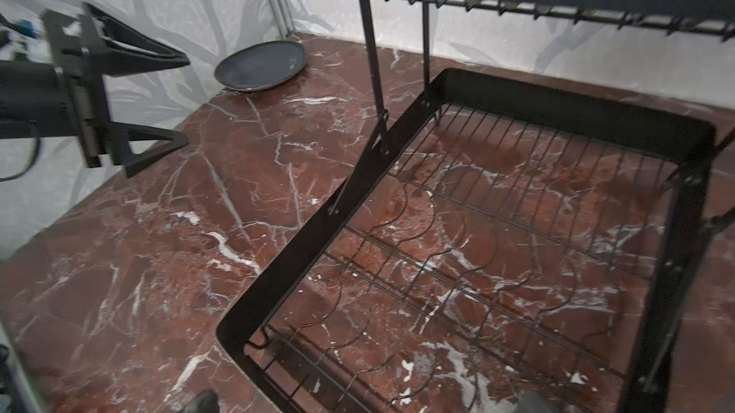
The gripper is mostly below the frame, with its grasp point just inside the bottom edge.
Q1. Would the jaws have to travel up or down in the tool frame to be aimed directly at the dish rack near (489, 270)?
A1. down

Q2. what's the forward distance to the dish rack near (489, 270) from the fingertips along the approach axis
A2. 204 millimetres

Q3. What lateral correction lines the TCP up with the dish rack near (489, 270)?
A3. 128 millimetres right

